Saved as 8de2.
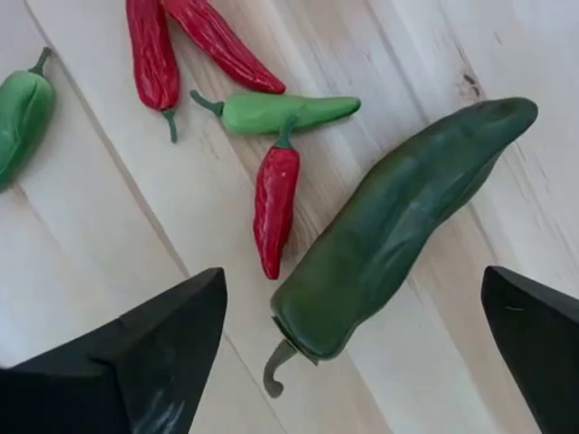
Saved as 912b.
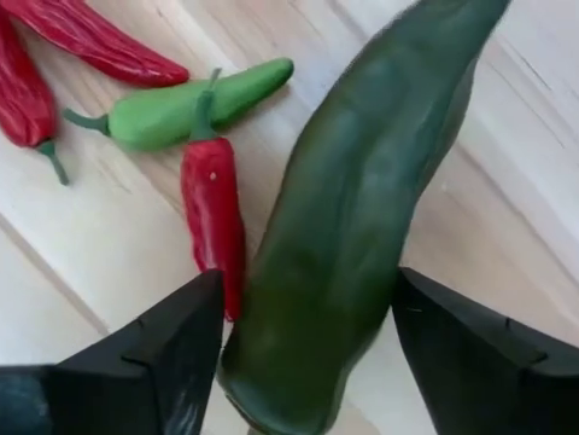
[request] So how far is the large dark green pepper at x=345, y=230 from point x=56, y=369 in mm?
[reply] approximately 64 mm
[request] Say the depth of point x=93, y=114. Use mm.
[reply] approximately 119 mm
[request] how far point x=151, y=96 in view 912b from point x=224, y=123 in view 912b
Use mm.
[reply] approximately 22 mm
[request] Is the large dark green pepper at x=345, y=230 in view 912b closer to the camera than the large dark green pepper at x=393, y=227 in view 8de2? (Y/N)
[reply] Y
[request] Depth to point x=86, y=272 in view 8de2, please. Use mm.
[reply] approximately 179 mm
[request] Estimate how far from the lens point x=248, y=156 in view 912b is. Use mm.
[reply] approximately 121 mm
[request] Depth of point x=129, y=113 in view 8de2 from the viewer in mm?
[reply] approximately 170 mm
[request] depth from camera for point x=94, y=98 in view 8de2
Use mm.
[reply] approximately 170 mm
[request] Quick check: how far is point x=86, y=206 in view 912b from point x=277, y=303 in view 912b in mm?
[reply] approximately 73 mm
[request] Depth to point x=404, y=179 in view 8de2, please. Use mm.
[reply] approximately 141 mm
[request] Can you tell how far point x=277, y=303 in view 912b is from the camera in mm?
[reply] approximately 91 mm
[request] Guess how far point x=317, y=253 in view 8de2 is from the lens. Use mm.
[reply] approximately 144 mm
